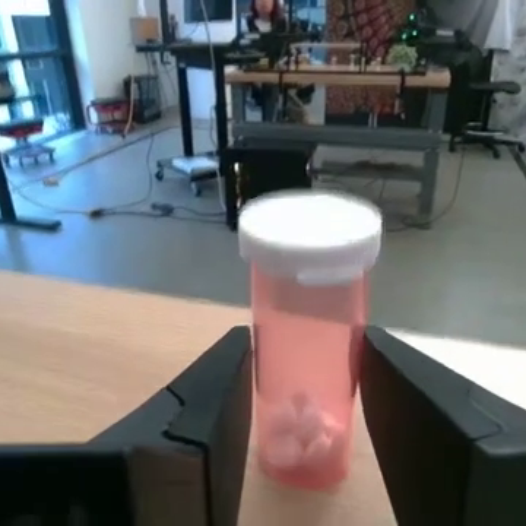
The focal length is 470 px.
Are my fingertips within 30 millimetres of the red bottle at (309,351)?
yep
